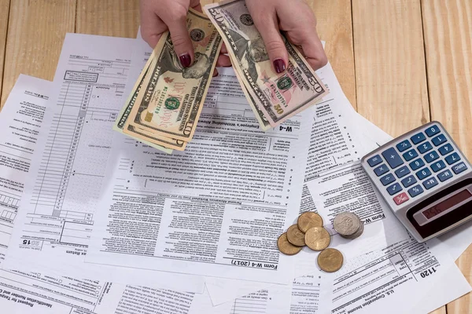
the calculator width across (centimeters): 11
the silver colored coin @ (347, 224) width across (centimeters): 3
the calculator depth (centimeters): 75
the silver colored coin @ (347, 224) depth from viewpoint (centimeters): 74
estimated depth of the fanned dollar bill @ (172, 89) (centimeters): 77
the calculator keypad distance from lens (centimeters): 76
